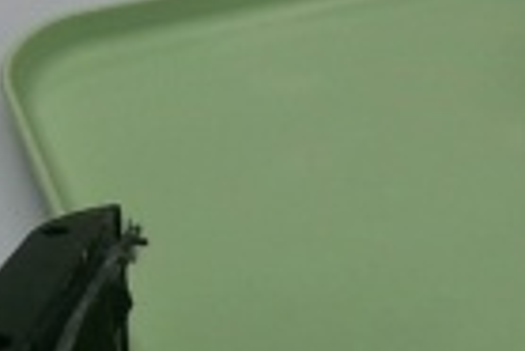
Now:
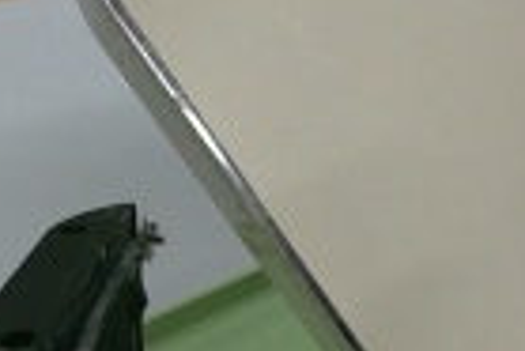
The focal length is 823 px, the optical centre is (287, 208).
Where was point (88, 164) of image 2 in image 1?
out of view
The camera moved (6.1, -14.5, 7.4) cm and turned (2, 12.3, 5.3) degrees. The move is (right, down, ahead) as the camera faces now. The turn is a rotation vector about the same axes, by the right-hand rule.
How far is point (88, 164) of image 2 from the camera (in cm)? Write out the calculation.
In image 1: out of view, so can't triangulate
Depth ≈ 35.8 cm
